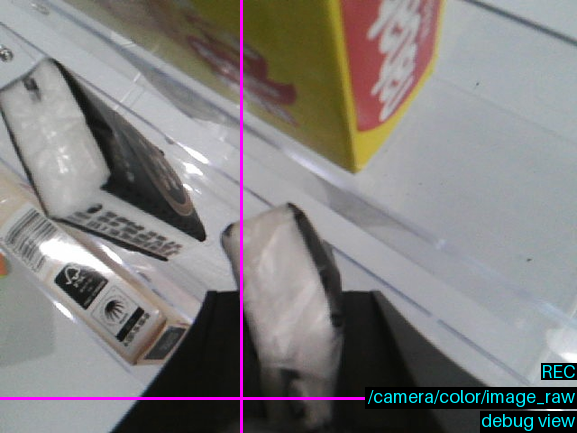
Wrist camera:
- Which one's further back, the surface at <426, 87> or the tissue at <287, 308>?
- the surface at <426, 87>
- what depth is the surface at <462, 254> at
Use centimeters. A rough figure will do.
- ~25 centimetres
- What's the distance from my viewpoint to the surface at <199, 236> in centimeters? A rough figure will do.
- ~19 centimetres
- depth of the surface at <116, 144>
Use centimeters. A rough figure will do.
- ~14 centimetres
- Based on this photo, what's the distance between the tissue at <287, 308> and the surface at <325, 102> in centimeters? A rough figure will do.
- ~5 centimetres
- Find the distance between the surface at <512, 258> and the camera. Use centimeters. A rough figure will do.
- ~25 centimetres
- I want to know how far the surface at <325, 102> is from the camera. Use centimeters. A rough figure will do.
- ~11 centimetres
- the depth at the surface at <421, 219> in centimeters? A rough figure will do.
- ~26 centimetres
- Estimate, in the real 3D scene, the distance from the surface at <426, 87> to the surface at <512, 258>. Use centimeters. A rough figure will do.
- ~12 centimetres
